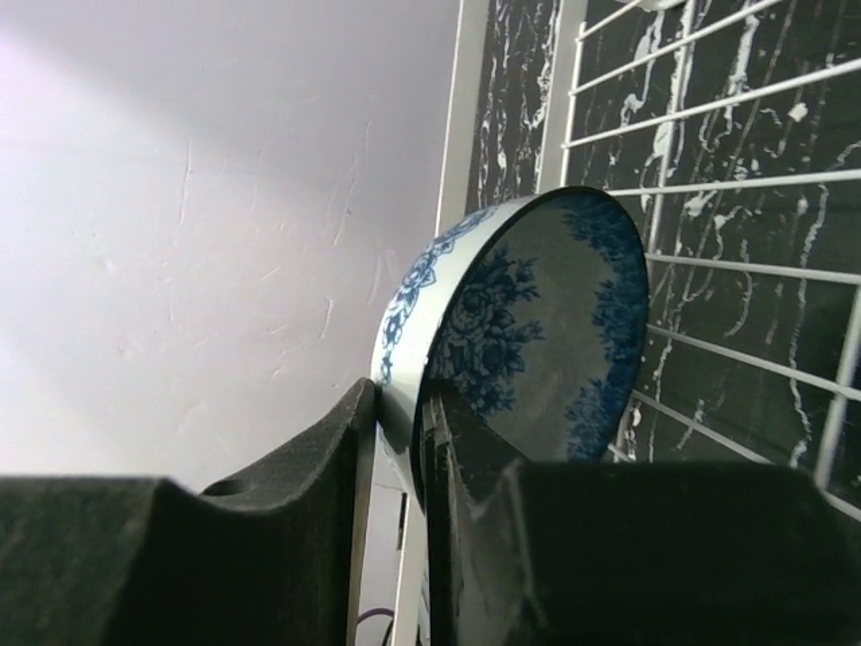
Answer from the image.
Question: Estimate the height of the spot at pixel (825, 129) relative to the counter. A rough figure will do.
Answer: 0 centimeters

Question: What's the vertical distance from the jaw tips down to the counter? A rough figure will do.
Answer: 14 centimeters

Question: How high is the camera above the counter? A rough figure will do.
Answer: 17 centimeters

